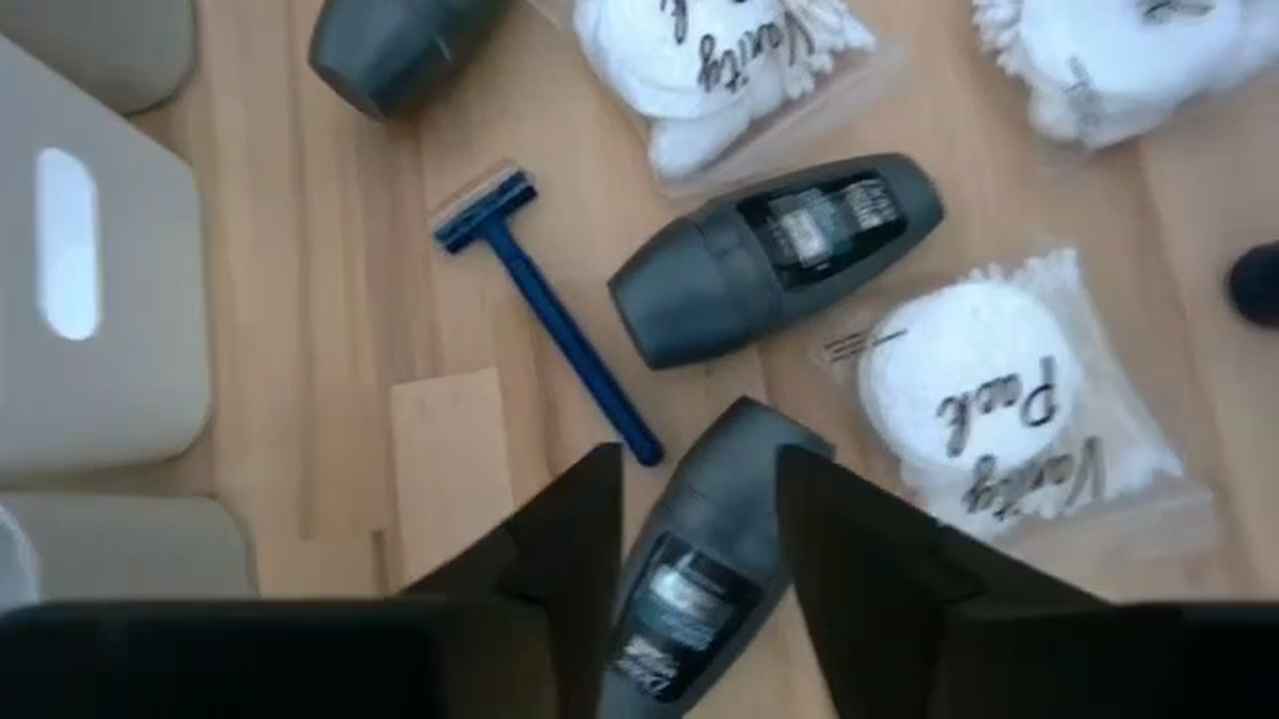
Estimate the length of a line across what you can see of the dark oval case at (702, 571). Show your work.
True size ≈ 4.3 cm
Endpoints: (638, 539), (774, 607)
Size in pixels = √((774 - 638)² + (607 - 539)²) = 152 px
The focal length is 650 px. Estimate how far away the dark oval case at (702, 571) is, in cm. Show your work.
Depth = focal length × true size / size in pixels = 650 × 4.3 / 152 = 18.4 cm
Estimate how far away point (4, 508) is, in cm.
16.4
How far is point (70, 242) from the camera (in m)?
0.19
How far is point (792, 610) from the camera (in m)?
0.21
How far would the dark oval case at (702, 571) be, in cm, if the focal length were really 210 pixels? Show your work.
Depth = focal length × true size / size in pixels = 210 × 4.3 / 152 = 5.9 cm
